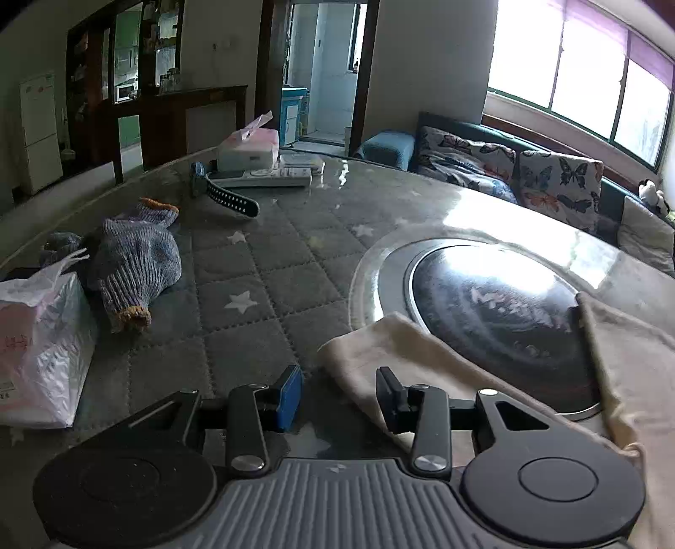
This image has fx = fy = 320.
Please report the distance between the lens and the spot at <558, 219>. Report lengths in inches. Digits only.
58.0

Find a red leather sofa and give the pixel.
No red leather sofa in this image

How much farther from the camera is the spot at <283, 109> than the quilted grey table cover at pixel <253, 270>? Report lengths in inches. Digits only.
94.6

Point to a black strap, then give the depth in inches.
<230, 197>, 12.7 inches

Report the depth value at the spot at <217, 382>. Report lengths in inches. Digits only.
6.6

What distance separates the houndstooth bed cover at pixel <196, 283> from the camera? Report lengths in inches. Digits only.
Not in frame

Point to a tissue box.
<249, 148>

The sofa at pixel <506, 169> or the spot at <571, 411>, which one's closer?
spot at <571, 411>

